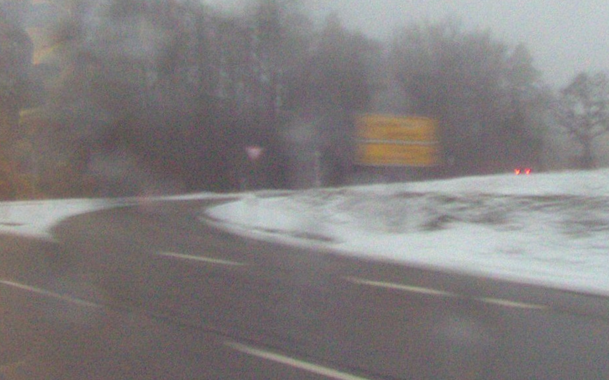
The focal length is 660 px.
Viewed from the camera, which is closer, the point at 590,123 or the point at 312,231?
the point at 312,231

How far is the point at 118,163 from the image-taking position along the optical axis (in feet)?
222

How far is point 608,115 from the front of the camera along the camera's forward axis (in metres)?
58.5

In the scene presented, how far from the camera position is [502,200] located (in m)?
18.2

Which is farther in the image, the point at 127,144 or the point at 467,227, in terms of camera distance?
the point at 127,144

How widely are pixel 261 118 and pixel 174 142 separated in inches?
1415

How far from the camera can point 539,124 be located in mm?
56856

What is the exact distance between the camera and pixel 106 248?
1674cm

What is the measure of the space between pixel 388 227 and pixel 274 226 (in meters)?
3.81

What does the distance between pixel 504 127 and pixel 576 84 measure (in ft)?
32.2

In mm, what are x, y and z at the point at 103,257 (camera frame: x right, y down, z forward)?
(-4156, 1366, 14155)

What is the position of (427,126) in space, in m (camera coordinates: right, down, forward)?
(3.42, -1.71, 18.04)

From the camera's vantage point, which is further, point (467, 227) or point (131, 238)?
point (131, 238)

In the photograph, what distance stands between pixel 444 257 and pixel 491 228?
4.71 metres

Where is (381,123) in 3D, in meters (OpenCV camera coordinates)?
(2.08, -1.74, 17.48)

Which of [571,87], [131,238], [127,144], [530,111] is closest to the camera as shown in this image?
[131,238]

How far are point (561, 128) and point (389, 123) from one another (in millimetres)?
44415

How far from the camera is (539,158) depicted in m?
57.2

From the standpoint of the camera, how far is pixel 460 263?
1242 centimetres

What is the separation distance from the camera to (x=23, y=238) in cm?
1934

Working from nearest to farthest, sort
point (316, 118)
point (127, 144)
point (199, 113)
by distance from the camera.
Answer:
point (316, 118) → point (199, 113) → point (127, 144)

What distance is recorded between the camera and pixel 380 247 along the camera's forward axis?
1544 centimetres

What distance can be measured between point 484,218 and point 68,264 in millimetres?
10607
